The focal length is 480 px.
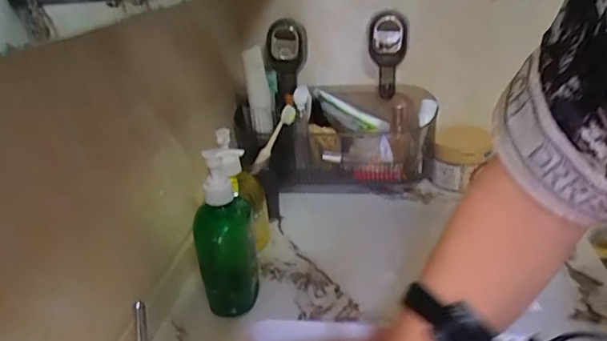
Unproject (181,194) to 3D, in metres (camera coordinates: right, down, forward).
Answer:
(-0.178, 0.034, 0.697)

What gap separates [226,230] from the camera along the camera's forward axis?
510mm

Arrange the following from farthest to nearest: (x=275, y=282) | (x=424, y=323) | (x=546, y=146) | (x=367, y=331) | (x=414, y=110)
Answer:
(x=414, y=110)
(x=275, y=282)
(x=367, y=331)
(x=424, y=323)
(x=546, y=146)

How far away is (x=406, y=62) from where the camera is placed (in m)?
0.75

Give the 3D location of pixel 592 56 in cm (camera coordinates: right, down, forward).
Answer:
(15.5, -6.1, 25.6)

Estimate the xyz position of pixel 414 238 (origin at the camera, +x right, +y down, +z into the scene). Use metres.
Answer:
(0.166, 0.102, 0.713)

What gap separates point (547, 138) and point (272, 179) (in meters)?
0.52

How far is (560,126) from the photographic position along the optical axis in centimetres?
28.3

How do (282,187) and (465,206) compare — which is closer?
(465,206)

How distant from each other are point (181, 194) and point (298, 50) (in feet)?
0.97

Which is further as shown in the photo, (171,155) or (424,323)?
(171,155)

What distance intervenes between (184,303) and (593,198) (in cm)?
43.1

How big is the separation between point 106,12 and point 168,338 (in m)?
0.63

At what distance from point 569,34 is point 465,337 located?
21.1cm

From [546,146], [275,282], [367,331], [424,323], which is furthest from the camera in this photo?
[275,282]

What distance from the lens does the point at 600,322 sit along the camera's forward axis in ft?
1.63

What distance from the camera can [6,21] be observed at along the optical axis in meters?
0.90

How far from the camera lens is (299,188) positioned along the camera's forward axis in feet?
2.58

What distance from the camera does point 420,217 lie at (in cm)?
72.0

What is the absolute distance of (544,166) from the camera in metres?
0.30

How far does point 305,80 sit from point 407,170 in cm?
23.1

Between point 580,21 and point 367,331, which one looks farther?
point 367,331

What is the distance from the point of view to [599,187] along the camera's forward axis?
0.28 meters
